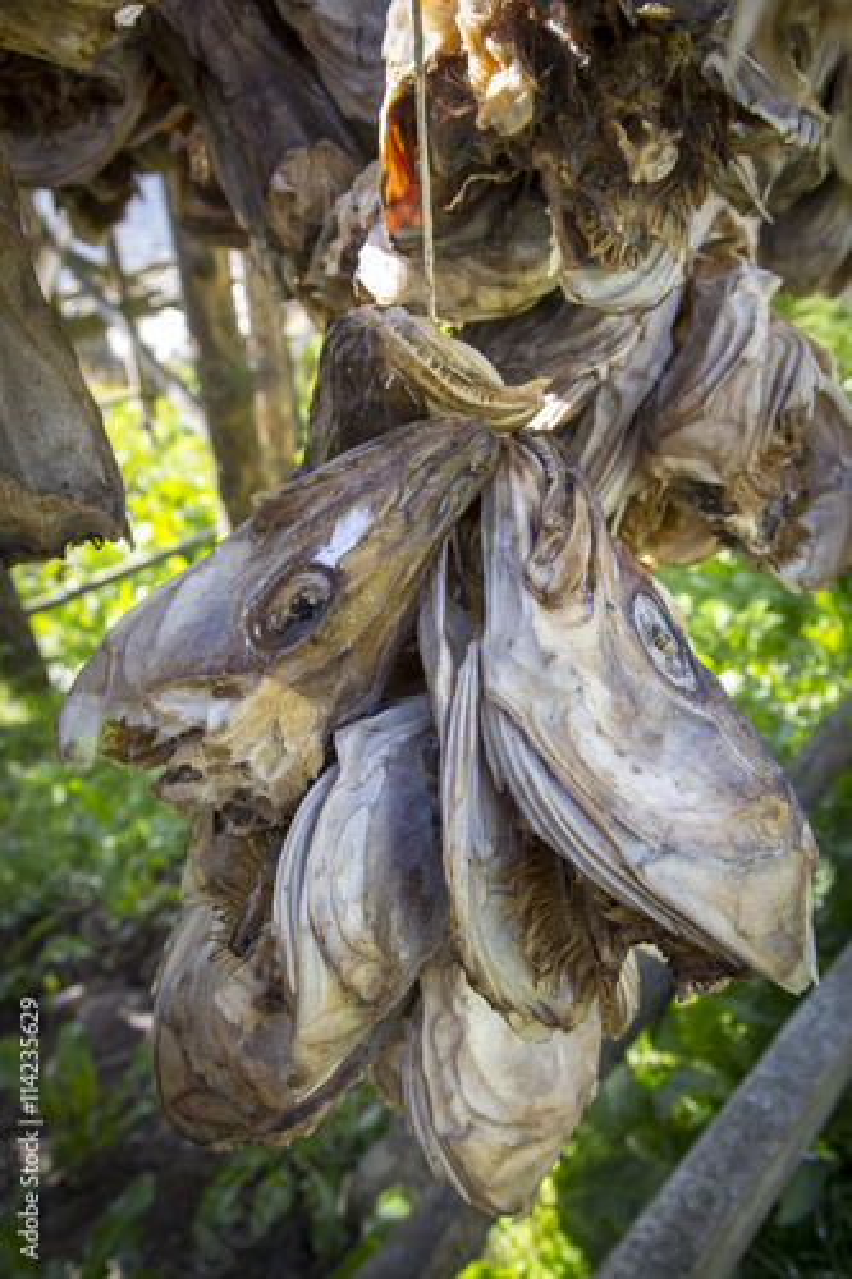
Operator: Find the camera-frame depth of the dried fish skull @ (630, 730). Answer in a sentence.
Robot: The camera sees the dried fish skull @ (630, 730) at a depth of 646 mm.
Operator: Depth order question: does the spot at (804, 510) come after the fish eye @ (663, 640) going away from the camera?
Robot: yes
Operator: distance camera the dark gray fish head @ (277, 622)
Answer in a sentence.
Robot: The depth at the dark gray fish head @ (277, 622) is 673 mm.
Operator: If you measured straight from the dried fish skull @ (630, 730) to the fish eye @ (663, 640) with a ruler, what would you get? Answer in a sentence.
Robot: The vector from the dried fish skull @ (630, 730) to the fish eye @ (663, 640) has a length of 58 mm.
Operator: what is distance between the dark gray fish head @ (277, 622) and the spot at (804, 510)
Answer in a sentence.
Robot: In the real scene, the dark gray fish head @ (277, 622) and the spot at (804, 510) are separated by 335 mm, point to point.
